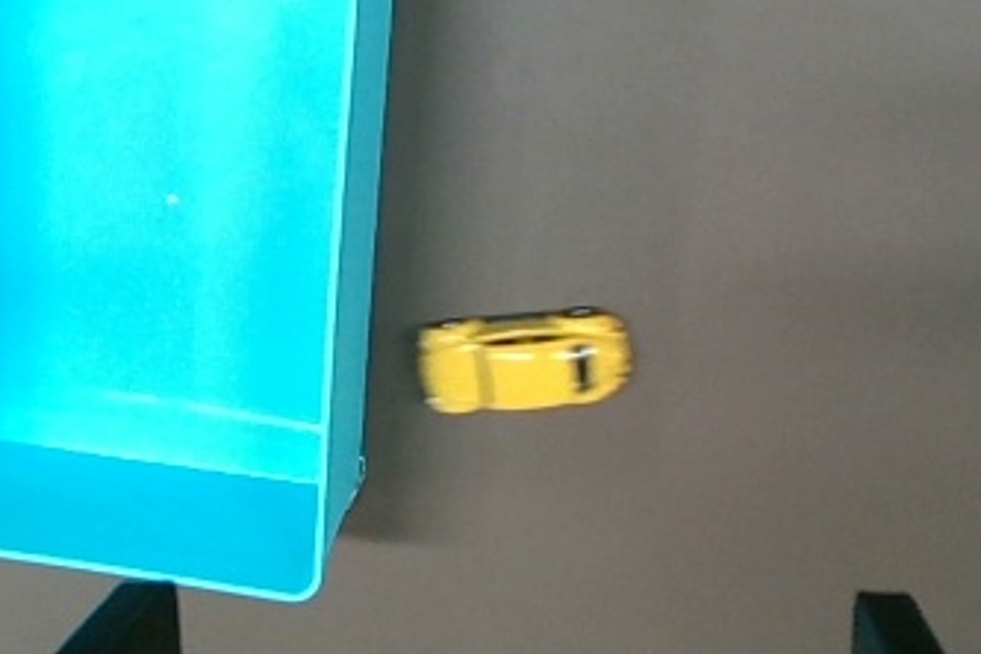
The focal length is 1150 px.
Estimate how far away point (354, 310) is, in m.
0.56
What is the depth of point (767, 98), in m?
0.57
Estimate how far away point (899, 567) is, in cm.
62.0
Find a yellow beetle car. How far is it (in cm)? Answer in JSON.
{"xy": [552, 357], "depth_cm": 58.7}
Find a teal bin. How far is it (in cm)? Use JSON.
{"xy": [104, 92], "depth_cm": 59.7}
